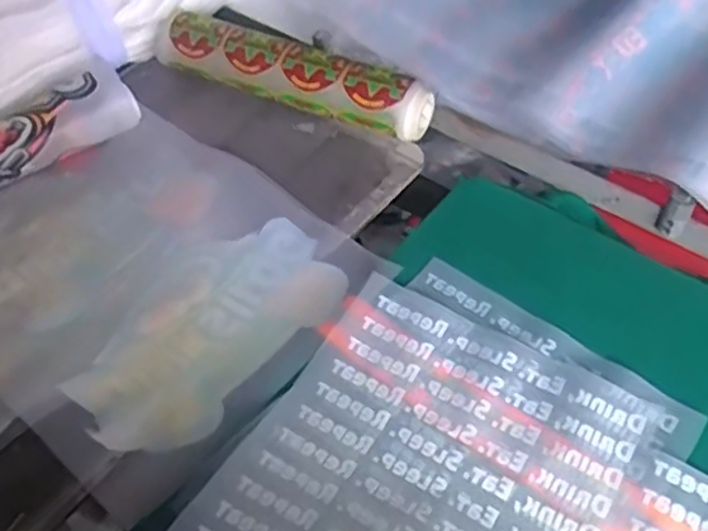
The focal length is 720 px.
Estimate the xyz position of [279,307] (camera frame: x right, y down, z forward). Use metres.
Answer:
(-0.071, 0.040, 0.682)

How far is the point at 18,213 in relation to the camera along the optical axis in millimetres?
768

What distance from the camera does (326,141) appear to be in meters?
0.817

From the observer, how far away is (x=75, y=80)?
798 millimetres

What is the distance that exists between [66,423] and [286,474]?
0.670 feet

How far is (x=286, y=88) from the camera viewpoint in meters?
0.833

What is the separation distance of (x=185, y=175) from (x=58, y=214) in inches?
5.48

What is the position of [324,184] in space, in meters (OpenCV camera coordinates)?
(-0.031, -0.087, 0.768)

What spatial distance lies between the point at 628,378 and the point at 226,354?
35.4 centimetres

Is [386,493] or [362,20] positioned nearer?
[386,493]

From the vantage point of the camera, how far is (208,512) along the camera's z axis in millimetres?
535

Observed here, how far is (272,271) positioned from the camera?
708 millimetres

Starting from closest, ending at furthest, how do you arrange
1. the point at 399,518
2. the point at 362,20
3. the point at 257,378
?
the point at 399,518 → the point at 257,378 → the point at 362,20

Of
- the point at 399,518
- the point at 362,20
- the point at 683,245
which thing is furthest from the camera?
the point at 362,20

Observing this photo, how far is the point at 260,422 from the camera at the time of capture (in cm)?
59.7

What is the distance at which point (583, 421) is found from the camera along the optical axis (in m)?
0.587

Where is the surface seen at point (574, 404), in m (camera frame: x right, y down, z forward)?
(0.183, 0.116, 0.595)

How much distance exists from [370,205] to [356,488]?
0.308 metres

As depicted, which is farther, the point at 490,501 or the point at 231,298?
the point at 231,298

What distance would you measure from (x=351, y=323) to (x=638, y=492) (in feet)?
0.893

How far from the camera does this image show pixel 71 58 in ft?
2.757

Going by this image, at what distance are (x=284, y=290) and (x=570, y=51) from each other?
1.433 ft
